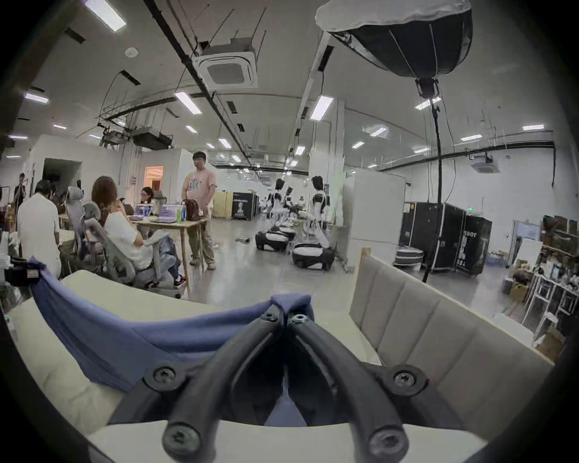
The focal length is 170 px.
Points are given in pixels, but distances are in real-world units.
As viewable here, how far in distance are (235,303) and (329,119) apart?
242.29 inches

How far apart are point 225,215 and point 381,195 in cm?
554.5

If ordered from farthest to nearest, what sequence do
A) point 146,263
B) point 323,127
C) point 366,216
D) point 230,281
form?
point 323,127 > point 366,216 > point 230,281 > point 146,263

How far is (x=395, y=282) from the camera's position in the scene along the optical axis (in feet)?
1.68

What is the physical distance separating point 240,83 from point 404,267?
4.88 metres

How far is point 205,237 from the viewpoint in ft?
7.66

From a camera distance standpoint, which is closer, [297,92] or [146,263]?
[146,263]

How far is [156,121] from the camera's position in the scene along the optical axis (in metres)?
4.37

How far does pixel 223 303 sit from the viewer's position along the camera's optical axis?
5.190 feet

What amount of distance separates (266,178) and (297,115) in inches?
112.72

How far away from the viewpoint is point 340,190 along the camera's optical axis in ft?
11.44

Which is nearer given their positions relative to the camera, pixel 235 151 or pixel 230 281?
pixel 230 281

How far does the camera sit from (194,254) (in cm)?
225.3

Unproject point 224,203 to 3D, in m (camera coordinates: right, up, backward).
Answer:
(-2.546, 1.112, -6.350)

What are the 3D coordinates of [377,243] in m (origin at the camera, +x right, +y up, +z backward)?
(1.543, -0.201, -2.780)

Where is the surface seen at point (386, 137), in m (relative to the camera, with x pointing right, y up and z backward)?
(3.933, 3.816, -5.566)

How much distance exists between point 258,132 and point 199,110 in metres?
3.50

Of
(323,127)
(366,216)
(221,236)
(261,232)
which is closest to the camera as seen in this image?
(366,216)

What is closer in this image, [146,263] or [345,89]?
[146,263]

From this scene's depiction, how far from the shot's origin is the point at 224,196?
6.33m

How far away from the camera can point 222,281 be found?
6.745 feet

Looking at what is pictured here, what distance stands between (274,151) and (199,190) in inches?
248.74

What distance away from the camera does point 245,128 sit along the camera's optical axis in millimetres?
6359
